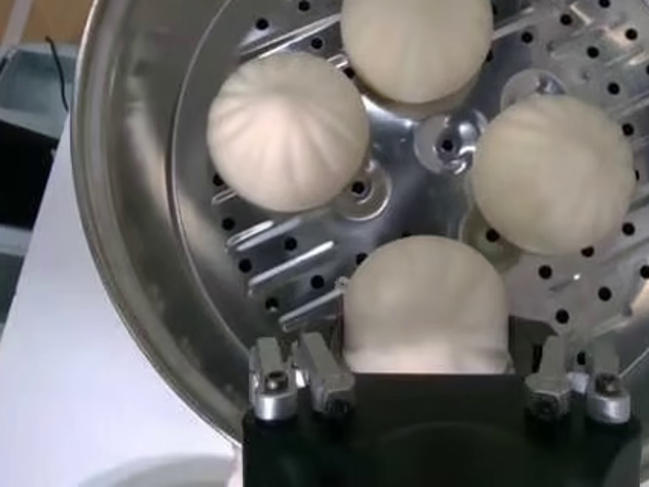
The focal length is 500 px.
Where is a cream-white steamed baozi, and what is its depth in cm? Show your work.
Location: (289, 119)
Endpoints: (226, 80), (349, 181)
Size in pixels = √((349 − 226)² + (181 − 80)²) = 159 px
Physical size ≈ 7.2 cm
Depth = focal length × physical size ÷ size in pixels = 500 × 7.2 ÷ 159 = 22.6 cm
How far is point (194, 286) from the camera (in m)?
0.238
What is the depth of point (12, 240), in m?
0.872
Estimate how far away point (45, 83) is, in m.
0.997
